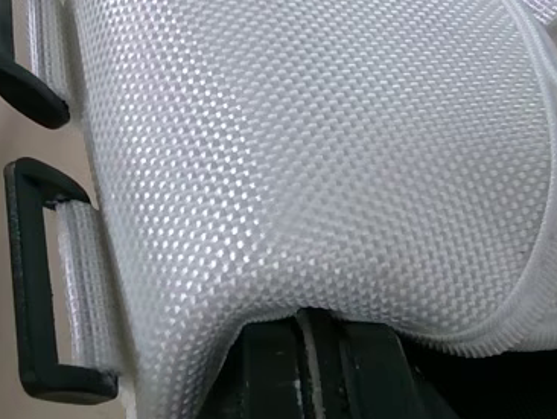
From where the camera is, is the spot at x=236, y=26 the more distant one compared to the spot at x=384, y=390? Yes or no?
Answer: yes
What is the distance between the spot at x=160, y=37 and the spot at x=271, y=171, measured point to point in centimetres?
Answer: 3.3
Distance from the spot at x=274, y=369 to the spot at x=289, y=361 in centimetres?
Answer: 0.2
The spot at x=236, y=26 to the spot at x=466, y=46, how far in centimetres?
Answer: 4.2
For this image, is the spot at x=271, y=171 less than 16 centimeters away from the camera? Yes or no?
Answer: yes
